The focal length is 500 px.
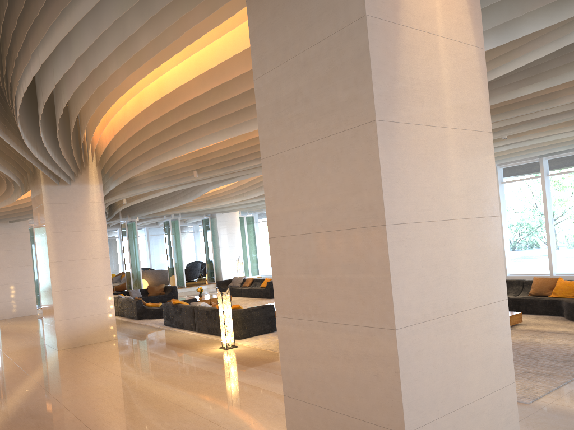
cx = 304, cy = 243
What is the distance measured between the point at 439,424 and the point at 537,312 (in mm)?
7145

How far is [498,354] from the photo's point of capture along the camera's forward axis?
11.8ft

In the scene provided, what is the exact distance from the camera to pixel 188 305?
37.6ft

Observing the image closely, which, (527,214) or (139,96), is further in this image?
(527,214)

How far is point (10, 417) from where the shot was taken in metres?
6.10

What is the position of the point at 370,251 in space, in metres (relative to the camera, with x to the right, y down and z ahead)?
(0.41, 0.05, 3.06)

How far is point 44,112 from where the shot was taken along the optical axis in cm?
766

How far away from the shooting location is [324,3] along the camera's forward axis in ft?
10.5

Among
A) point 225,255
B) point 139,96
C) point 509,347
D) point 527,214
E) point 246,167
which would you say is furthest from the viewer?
point 225,255

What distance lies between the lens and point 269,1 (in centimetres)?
368

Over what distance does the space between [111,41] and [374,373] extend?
3621 millimetres

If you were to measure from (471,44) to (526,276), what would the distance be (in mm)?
12256

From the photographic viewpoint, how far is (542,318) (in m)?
8.98

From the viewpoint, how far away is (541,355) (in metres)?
6.58

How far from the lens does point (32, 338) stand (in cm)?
1267

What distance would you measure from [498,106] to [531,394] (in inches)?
187

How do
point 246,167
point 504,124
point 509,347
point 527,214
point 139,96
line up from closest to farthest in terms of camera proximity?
point 509,347, point 139,96, point 504,124, point 246,167, point 527,214

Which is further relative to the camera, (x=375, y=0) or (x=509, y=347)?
(x=509, y=347)

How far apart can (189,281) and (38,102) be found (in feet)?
69.7

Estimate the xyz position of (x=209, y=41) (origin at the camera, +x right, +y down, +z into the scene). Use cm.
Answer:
(-100, -214, 526)

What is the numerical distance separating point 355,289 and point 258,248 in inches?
897

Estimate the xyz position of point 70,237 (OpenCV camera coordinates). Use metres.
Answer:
(-5.07, -0.13, 10.80)

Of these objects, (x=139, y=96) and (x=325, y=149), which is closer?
(x=325, y=149)
